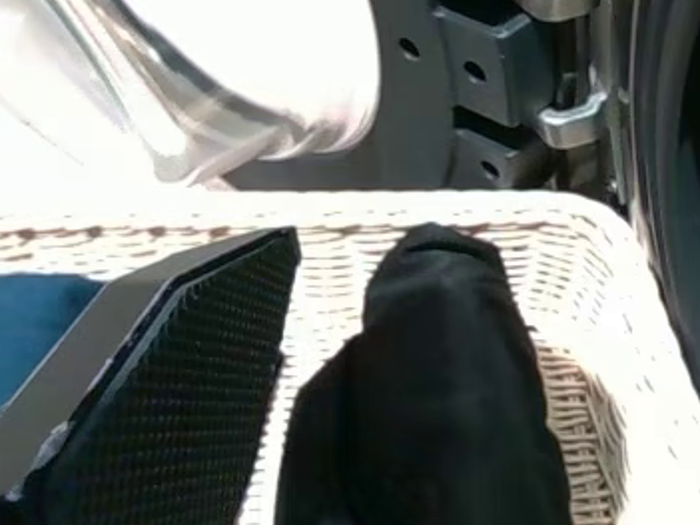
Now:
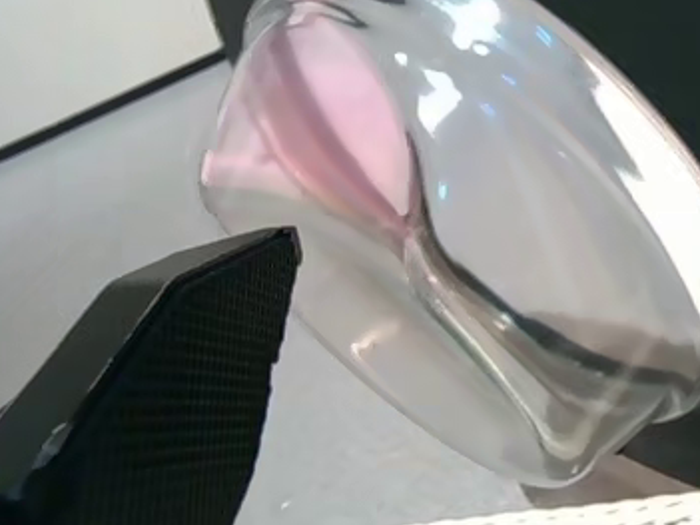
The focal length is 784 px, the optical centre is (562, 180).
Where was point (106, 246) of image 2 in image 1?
out of view
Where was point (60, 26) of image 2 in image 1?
out of view
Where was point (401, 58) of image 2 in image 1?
out of view
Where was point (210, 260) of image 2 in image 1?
on the gripper
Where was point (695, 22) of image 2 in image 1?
out of view
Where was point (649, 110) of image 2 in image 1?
out of view
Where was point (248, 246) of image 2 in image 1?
on the gripper
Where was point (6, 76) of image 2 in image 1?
out of view
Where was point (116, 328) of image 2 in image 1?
on the gripper
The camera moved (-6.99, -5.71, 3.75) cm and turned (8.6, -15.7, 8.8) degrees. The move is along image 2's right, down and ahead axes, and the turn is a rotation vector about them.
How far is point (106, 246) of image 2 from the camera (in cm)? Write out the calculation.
In image 1: out of view, so can't triangulate
Depth ≈ 138.3 cm
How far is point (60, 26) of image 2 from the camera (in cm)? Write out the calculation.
In image 1: out of view, so can't triangulate
Depth ≈ 168.1 cm
